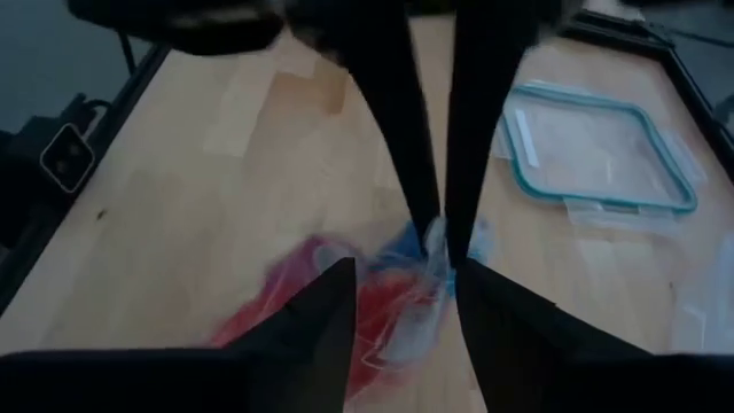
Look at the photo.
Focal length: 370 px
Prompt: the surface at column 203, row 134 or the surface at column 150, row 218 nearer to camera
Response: the surface at column 150, row 218

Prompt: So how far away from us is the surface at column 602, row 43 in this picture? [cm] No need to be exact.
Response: 63 centimeters

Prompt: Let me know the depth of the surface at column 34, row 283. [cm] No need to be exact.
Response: 26 centimeters

